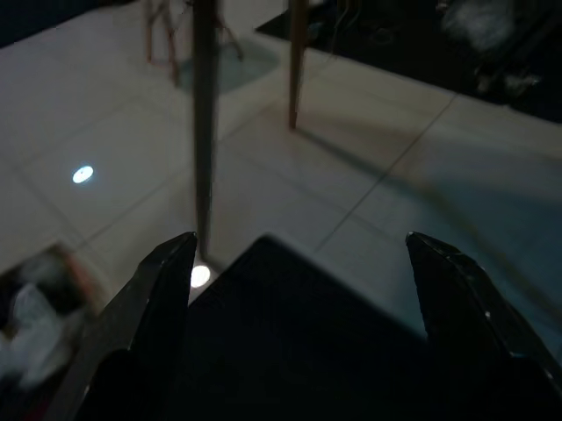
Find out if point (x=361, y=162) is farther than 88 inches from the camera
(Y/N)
N

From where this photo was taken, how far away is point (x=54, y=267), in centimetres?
The camera is 60 centimetres from point (x=54, y=267).

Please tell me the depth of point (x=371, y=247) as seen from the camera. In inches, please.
I'd estimate 30 inches.

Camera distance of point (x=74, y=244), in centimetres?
The camera is 81 centimetres from point (x=74, y=244).

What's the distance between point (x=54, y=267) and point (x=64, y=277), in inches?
About 1 inch.

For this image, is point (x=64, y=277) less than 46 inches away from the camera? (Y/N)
Y

